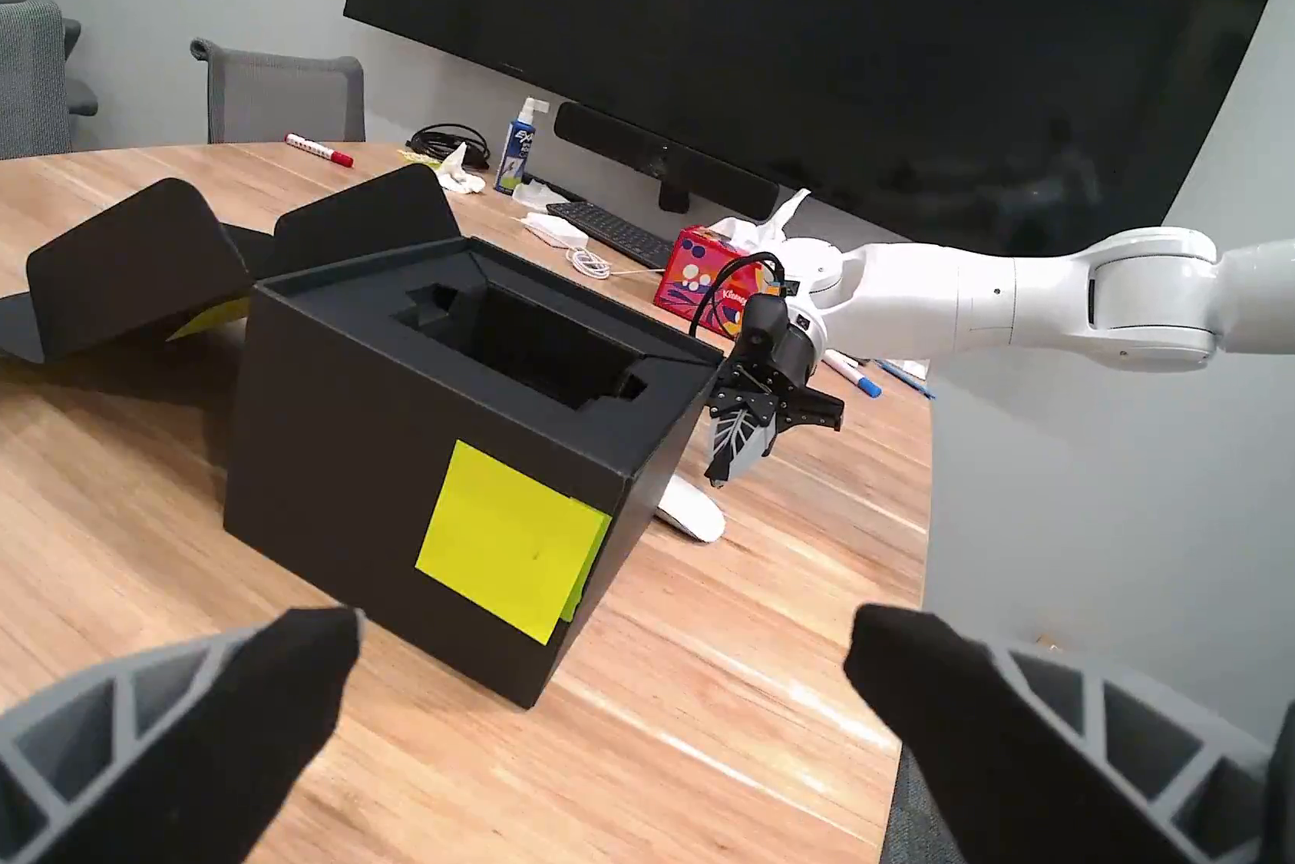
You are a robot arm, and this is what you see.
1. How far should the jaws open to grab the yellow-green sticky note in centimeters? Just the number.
8.0
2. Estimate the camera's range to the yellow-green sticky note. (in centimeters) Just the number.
34.9
